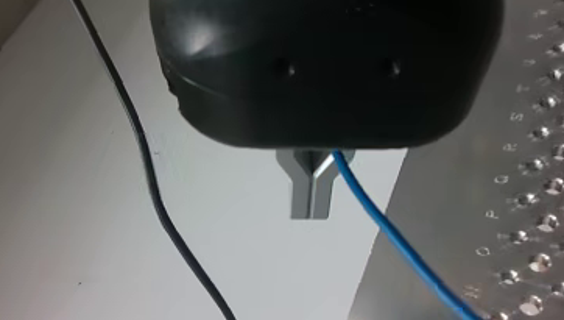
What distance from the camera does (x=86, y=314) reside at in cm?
126.0

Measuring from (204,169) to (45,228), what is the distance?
55.0 centimetres

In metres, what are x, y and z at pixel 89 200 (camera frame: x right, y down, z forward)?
(-0.613, 0.129, 1.499)

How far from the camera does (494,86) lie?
270 millimetres

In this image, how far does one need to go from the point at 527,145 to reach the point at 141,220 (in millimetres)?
1273

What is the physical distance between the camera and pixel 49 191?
158.9cm

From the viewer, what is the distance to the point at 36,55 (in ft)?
7.05

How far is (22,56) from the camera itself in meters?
2.19

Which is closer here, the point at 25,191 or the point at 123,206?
the point at 123,206

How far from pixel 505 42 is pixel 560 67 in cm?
3.6

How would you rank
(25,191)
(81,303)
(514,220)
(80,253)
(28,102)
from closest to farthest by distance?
(514,220) → (81,303) → (80,253) → (25,191) → (28,102)

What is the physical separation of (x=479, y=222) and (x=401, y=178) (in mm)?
46

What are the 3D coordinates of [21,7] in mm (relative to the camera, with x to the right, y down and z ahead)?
(-1210, -707, 2223)

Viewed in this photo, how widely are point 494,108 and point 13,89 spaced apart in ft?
7.28

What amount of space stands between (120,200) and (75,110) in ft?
1.81

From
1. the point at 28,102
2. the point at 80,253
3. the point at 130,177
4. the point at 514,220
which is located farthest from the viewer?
the point at 28,102

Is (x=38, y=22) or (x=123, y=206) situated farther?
(x=38, y=22)

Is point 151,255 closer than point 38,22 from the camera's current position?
Yes

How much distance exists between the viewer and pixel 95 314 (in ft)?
4.10

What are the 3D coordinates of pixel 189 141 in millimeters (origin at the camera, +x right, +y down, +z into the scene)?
(-301, -60, 1536)

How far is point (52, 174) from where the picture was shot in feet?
5.37

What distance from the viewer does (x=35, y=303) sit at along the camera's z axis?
4.385 ft

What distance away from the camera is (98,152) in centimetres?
161.5
